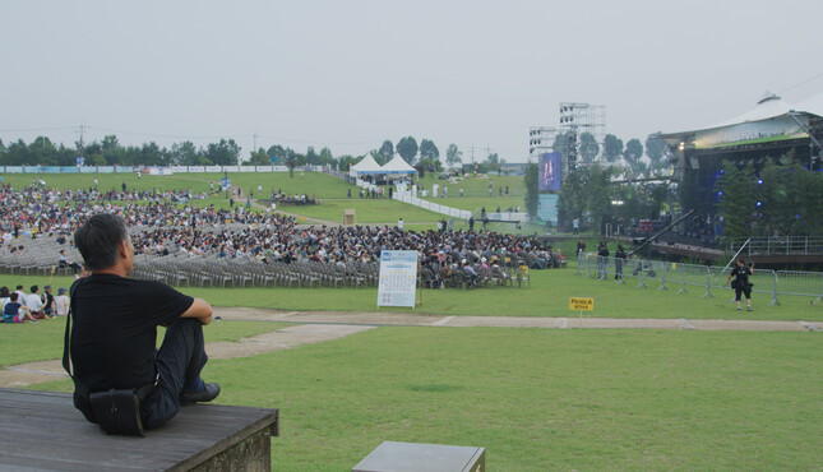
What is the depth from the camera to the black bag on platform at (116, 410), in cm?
394.1
